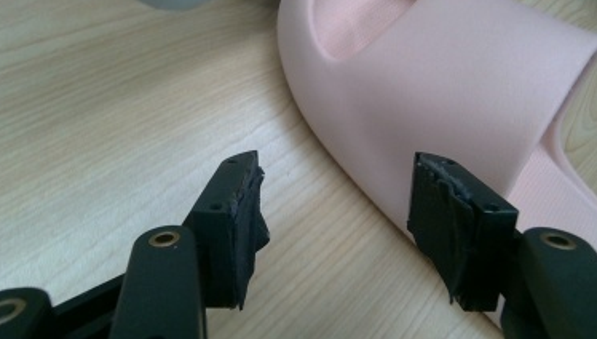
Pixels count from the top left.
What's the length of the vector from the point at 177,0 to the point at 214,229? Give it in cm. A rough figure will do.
15cm
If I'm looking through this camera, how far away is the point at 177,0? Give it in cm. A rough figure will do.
18cm
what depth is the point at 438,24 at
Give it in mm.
144mm
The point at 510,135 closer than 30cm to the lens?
Yes
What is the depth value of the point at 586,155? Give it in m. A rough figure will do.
0.23m
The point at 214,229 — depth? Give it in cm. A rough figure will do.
7cm
